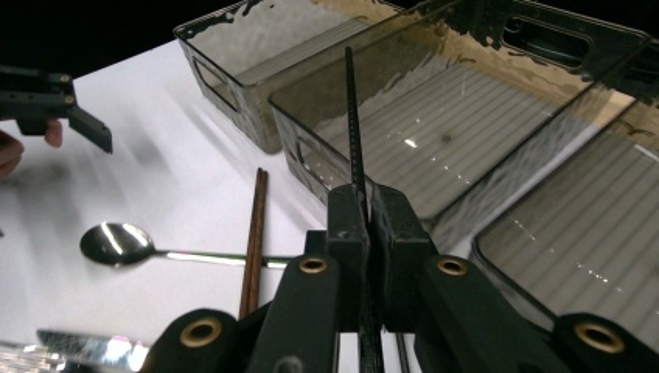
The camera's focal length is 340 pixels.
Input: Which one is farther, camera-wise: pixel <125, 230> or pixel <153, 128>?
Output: pixel <153, 128>
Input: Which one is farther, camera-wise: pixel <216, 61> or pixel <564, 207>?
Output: pixel <216, 61>
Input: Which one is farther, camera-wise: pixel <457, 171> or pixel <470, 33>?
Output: pixel <470, 33>
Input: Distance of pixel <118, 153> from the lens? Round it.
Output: 0.35 m
